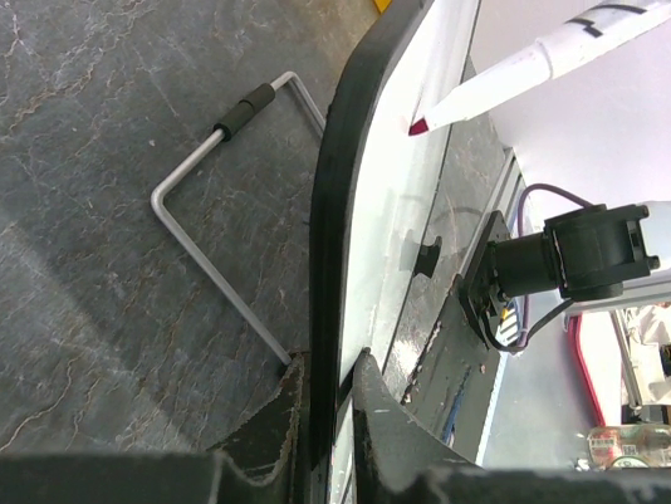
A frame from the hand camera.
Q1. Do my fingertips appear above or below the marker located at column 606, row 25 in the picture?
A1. Below.

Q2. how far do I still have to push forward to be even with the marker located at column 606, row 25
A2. About 3.1 centimeters.

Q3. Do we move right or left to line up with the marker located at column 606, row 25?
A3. Right.

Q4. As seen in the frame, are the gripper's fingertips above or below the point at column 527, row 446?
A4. Above.

